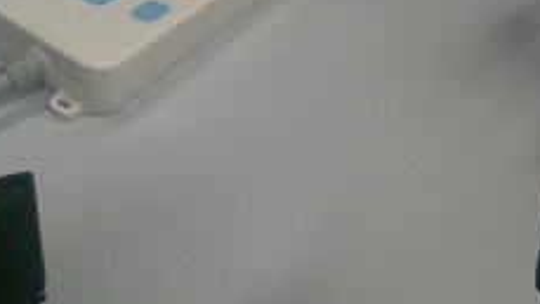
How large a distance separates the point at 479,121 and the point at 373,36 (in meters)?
0.082

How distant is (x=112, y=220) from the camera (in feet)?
0.641

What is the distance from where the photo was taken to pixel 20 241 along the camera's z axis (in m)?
0.077

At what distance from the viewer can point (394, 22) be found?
342 millimetres

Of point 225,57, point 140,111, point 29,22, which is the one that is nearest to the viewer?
point 29,22

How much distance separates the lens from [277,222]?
0.214m

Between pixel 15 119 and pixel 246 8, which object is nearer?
pixel 15 119

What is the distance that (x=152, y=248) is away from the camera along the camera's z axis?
7.57 inches

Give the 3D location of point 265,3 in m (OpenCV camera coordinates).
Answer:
(-0.003, -0.092, 0.319)

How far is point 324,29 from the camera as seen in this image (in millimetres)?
316

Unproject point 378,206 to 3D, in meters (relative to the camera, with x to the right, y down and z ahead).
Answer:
(0.049, 0.025, 0.235)

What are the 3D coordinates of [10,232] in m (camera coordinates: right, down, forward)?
(-0.039, 0.012, 0.074)

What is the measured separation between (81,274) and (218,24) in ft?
0.516

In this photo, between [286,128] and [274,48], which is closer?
[286,128]

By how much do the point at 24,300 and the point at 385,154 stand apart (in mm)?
205

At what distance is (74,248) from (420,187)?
159 millimetres

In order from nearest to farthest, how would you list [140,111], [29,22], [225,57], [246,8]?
[29,22]
[140,111]
[225,57]
[246,8]

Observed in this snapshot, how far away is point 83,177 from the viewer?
0.204 m

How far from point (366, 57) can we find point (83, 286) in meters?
0.207

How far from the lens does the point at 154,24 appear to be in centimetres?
23.3

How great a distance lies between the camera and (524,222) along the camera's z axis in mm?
252

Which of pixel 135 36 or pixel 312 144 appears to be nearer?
pixel 135 36

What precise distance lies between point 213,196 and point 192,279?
3.9cm
